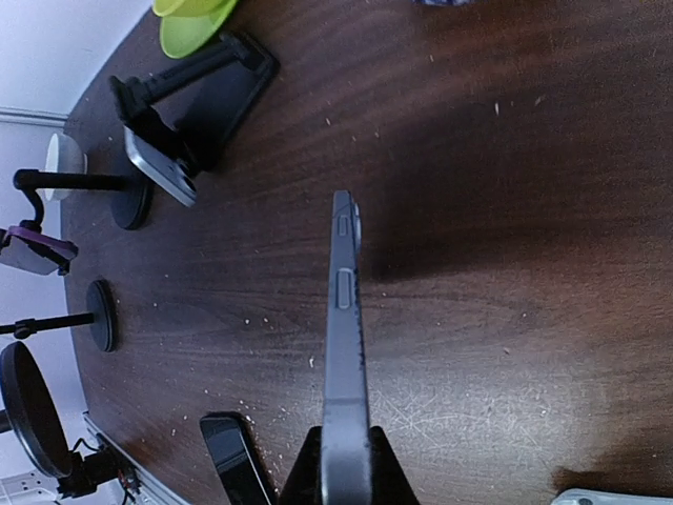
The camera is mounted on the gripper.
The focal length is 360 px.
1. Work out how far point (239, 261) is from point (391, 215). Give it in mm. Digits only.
134
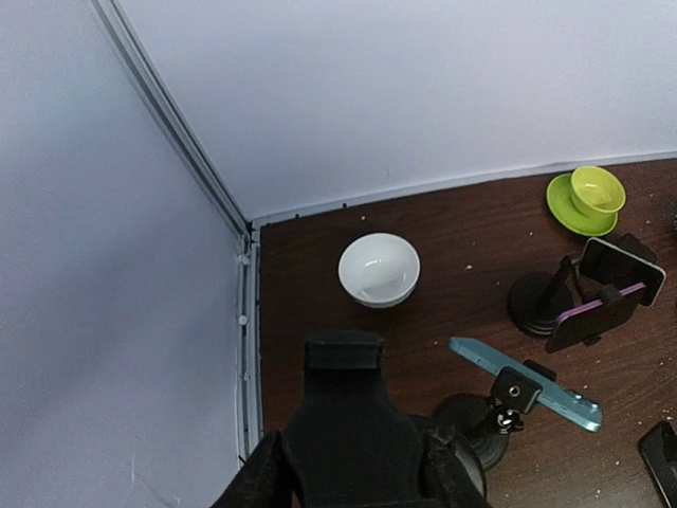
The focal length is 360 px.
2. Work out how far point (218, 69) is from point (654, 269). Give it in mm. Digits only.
717
